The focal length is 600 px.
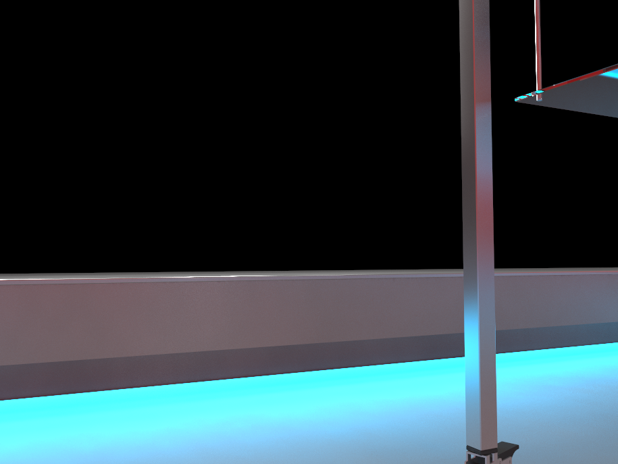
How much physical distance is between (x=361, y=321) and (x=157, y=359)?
48 centimetres

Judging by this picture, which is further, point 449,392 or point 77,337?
point 449,392

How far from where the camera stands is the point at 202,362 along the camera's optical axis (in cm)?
144

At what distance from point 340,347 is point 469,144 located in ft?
3.32

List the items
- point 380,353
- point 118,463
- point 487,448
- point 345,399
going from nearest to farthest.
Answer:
point 487,448 < point 118,463 < point 345,399 < point 380,353

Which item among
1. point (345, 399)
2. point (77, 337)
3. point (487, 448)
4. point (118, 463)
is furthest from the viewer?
point (345, 399)

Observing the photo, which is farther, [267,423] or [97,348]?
[97,348]

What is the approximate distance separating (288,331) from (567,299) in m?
0.87

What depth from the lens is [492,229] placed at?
2.22 ft

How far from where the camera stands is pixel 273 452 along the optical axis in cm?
89

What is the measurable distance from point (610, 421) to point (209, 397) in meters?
0.77

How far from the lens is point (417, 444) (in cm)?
93

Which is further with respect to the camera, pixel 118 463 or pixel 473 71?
pixel 118 463

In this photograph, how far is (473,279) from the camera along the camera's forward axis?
669mm

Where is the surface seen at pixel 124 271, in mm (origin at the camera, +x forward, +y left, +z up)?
(1948, 596, -127)

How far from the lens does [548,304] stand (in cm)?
167

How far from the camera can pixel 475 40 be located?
677 millimetres

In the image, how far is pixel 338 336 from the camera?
4.51 ft

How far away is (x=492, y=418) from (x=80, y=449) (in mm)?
616

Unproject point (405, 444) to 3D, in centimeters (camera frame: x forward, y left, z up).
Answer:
(93, -15, -33)

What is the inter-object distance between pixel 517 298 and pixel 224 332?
2.71ft

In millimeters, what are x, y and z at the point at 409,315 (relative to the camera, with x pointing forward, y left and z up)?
(1460, -246, -205)

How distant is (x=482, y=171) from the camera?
673 millimetres
